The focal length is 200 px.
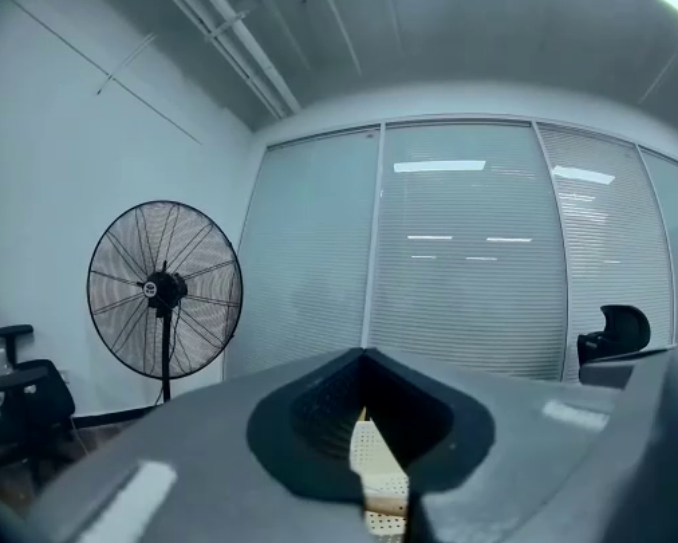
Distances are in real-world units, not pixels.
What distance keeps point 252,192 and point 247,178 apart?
0.568 ft

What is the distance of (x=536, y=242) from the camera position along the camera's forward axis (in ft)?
2.467

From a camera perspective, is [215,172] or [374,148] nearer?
[374,148]

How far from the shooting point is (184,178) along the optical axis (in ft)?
3.850

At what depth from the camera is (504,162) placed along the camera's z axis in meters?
0.843

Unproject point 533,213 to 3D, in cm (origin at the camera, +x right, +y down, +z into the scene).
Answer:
(103.0, -28.1, 76.4)

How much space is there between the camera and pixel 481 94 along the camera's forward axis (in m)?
0.892

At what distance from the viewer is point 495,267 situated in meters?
0.832

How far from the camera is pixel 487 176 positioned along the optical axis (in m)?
0.881

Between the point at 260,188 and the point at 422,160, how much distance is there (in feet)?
3.993

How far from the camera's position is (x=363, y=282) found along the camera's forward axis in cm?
107.3

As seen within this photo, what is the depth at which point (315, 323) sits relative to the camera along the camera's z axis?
3.755ft

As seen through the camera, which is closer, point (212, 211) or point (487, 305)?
point (487, 305)

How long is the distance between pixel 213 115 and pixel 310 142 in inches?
34.49

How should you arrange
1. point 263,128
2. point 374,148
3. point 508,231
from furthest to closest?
point 263,128 > point 374,148 > point 508,231

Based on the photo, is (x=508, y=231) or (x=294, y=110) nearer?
(x=508, y=231)

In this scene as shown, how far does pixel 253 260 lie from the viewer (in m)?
1.386

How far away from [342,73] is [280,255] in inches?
70.41

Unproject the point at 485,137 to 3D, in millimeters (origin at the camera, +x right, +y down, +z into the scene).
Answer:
(899, -815, 893)

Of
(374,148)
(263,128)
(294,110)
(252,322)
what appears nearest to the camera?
(374,148)

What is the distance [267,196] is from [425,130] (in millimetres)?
1222

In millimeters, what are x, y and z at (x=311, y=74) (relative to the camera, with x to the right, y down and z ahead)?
(-323, -1920, 1457)

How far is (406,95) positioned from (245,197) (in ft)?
4.870
